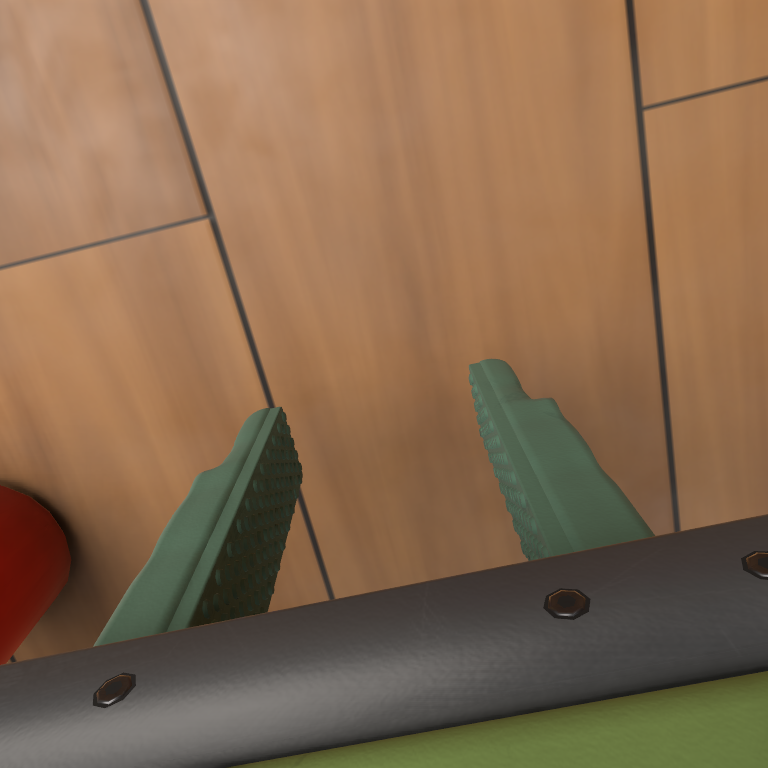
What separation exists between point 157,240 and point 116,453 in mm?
82

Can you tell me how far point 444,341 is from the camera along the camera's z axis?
8.58 inches

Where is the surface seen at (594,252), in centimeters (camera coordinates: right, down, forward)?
(7.1, -4.4, 20.8)

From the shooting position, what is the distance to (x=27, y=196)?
0.662 feet

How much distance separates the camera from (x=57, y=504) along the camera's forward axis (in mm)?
239

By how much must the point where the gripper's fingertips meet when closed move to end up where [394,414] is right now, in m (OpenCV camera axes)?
(0.004, 0.000, 0.042)

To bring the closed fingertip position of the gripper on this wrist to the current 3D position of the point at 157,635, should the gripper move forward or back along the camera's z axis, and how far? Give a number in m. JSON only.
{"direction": "back", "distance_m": 0.109}

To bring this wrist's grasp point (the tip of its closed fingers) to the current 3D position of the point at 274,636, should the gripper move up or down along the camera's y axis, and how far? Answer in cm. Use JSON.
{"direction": "down", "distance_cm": 1.8}

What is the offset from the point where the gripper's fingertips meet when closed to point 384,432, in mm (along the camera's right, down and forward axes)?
(0, 7, 44)

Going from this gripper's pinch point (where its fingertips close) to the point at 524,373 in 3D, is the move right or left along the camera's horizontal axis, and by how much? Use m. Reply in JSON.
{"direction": "right", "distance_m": 0.051}

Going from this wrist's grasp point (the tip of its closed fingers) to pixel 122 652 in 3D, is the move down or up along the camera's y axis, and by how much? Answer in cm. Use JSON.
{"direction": "down", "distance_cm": 2.1}

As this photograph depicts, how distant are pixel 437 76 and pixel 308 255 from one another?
6.8cm

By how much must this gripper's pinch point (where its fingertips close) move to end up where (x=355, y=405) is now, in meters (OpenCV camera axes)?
(-0.010, -0.003, 0.040)

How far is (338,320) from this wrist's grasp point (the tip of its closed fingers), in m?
0.047

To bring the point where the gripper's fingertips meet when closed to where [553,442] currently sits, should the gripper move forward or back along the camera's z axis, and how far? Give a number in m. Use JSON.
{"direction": "back", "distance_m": 0.064}

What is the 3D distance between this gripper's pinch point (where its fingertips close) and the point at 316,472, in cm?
6.0

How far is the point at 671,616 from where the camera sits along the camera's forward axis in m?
0.060

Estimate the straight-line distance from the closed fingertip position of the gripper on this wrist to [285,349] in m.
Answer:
0.053

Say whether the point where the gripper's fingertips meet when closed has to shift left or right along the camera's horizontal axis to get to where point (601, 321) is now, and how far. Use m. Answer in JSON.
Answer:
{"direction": "right", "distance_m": 0.076}

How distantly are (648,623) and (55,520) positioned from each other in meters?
0.239
